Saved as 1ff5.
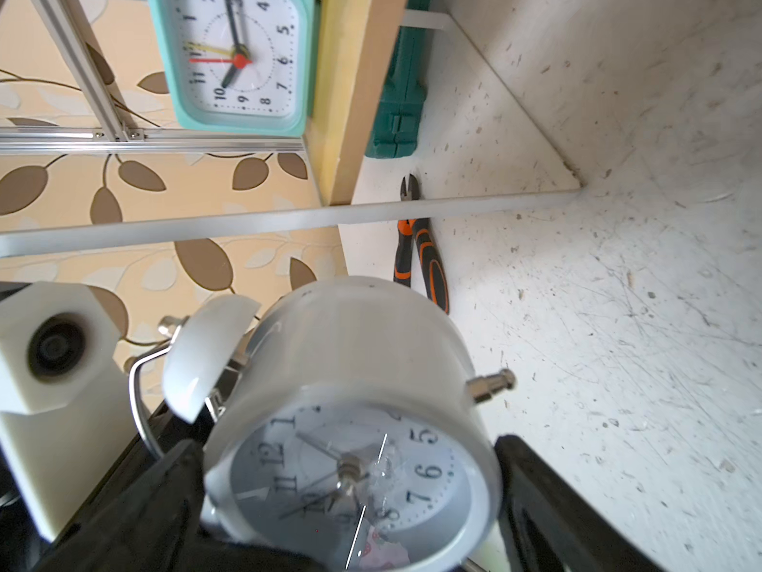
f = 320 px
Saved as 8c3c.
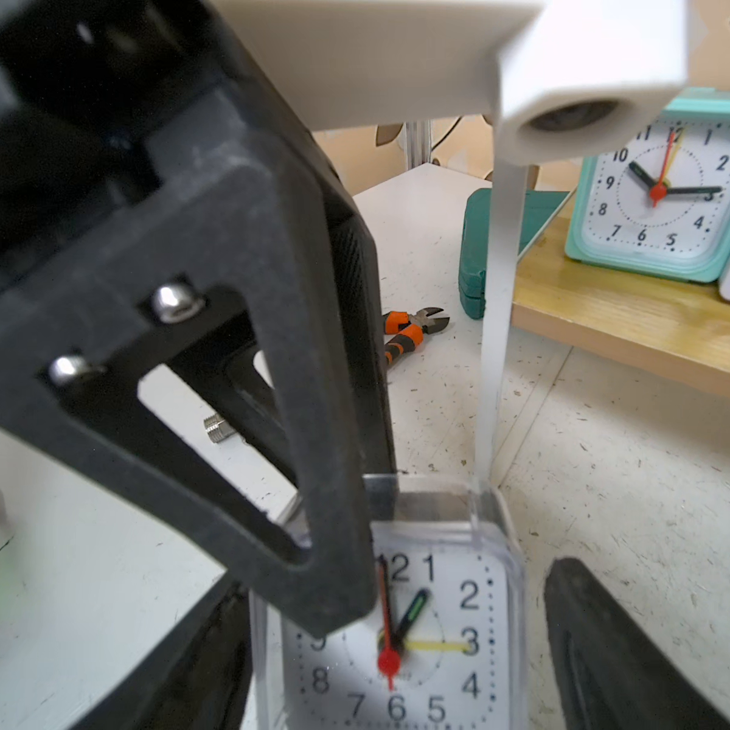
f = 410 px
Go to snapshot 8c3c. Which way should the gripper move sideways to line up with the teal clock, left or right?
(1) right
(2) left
1
